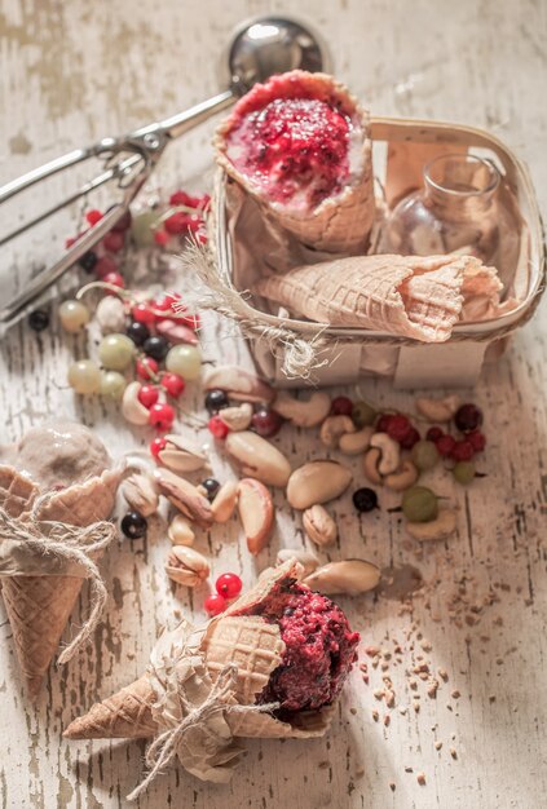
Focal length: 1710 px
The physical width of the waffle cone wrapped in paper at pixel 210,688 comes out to 0.060m.
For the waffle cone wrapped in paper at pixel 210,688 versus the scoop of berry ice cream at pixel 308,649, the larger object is the waffle cone wrapped in paper.
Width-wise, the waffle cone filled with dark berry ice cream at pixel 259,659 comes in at 0.056m.
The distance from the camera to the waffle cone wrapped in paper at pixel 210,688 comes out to 0.727m.
